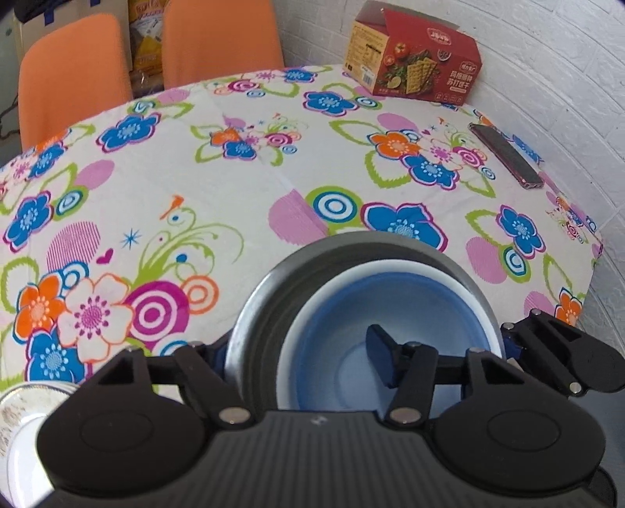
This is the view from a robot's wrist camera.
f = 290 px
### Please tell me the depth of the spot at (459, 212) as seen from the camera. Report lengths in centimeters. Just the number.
28.7

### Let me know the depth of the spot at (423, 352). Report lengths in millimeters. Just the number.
97

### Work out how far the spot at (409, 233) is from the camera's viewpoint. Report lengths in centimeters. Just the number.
25.4

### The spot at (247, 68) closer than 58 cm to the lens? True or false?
False

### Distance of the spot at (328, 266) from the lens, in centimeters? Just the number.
13.1

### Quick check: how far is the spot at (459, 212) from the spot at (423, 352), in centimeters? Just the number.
23.7

